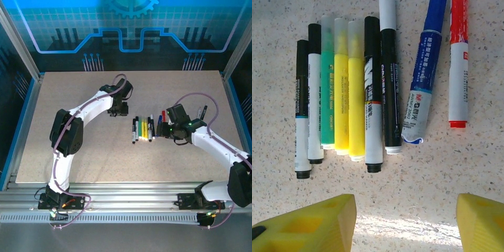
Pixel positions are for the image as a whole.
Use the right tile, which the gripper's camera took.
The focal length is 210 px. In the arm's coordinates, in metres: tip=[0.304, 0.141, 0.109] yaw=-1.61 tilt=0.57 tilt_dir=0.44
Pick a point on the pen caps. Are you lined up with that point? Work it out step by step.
Pen caps: pixel (372, 37)
Where the gripper would land: (435, 170)
Gap right in the image ≈ -0.055 m
Gap up in the image ≈ 0.123 m
Image right, in the arm's axes = (cos(yaw), sin(yaw)) = (cos(-1.61), sin(-1.61)) = (-0.039, -0.999)
Image up, in the arm's axes = (-sin(yaw), cos(yaw)) = (0.999, -0.039)
Move = gap right × image right + gap up × image up = -0.055 × (-0.039, -0.999) + 0.123 × (0.999, -0.039) = (0.125, 0.050) m
Goal = tip + move = (0.304, 0.141) + (0.125, 0.050) = (0.429, 0.191) m
Length of the move = √(0.125² + 0.050²) = 0.135 m
Lined up (within 0.02 m)? 0.135 ≥ 0.02, so no
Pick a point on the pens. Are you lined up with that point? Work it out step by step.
Pens: pixel (355, 89)
Where the gripper would land: (435, 170)
Gap right in the image ≈ -0.072 m
Gap up in the image ≈ 0.075 m
Image right, in the arm's axes = (cos(yaw), sin(yaw)) = (cos(-1.61), sin(-1.61)) = (-0.039, -0.999)
Image up, in the arm's axes = (-sin(yaw), cos(yaw)) = (0.999, -0.039)
Move = gap right × image right + gap up × image up = -0.072 × (-0.039, -0.999) + 0.075 × (0.999, -0.039) = (0.078, 0.069) m
Goal = tip + move = (0.304, 0.141) + (0.078, 0.069) = (0.382, 0.210) m
Length of the move = √(0.078² + 0.069²) = 0.104 m
Lined up (within 0.02 m)? 0.104 ≥ 0.02, so no
